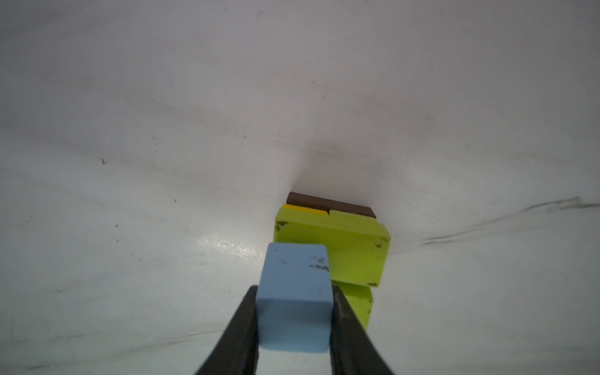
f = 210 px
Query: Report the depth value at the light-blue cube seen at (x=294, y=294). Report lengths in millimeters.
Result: 79
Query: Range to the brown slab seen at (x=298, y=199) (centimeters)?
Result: 14.3
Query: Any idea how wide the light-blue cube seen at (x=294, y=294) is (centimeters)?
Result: 2.9
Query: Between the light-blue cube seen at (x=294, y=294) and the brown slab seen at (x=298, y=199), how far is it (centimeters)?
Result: 7.0
